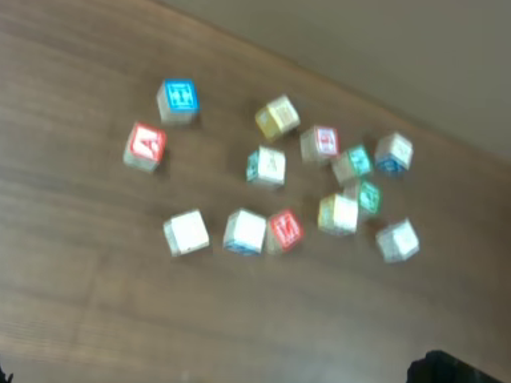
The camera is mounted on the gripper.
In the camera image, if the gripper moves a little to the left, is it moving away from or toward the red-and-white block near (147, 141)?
toward
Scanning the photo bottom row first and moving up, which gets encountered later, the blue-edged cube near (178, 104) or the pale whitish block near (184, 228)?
the blue-edged cube
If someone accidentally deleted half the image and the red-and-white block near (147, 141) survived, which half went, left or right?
right
